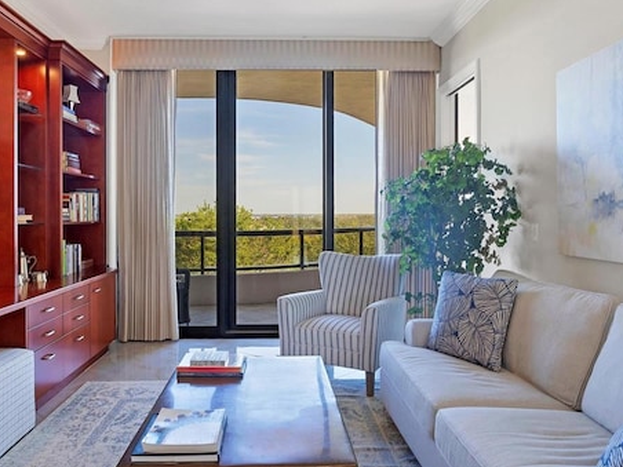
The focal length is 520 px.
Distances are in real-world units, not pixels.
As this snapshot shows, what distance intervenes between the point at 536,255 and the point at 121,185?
3525mm

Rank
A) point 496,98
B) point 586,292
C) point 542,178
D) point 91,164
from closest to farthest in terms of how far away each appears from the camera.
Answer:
point 586,292 < point 542,178 < point 496,98 < point 91,164

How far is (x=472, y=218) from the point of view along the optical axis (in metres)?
3.41

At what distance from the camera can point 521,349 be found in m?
2.54

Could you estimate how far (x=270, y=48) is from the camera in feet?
15.6

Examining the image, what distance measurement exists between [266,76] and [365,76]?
0.99 m

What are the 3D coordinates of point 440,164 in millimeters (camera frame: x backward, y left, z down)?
(-3395, -830, -448)

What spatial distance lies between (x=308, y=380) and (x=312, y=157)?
313 cm

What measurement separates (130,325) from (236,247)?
4.01 ft

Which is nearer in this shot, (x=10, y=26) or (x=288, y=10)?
(x=10, y=26)

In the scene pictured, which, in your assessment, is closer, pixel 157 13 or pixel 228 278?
pixel 157 13

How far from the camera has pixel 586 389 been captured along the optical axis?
2093 millimetres

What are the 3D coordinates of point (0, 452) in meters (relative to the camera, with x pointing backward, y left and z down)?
(-2.51, 1.52, 1.07)

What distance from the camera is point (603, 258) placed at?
98.6 inches

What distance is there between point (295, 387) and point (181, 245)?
306 cm

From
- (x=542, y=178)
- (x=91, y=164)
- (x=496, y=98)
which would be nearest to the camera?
(x=542, y=178)

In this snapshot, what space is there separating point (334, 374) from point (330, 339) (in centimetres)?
55

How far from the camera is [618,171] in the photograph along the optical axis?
2.35 meters

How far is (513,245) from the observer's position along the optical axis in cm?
350

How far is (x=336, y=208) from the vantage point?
205 inches

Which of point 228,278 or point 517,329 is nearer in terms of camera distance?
point 517,329

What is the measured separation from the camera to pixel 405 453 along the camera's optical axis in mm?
2636

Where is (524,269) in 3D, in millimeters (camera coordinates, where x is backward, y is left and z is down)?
(-3365, -1344, 224)
